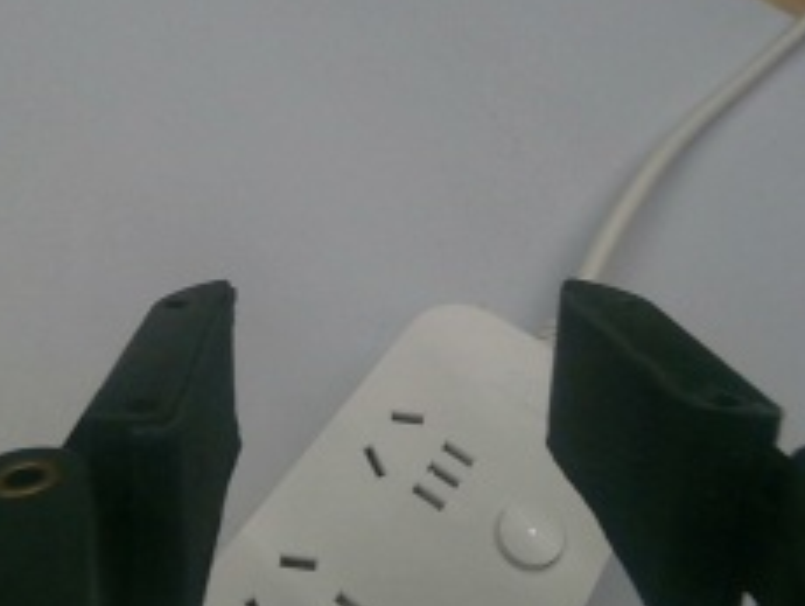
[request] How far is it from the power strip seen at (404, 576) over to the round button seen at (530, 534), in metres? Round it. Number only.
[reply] 0.03
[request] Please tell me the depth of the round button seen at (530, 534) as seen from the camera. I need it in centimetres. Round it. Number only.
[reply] 16
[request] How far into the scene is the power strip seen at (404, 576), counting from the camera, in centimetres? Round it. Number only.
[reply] 16
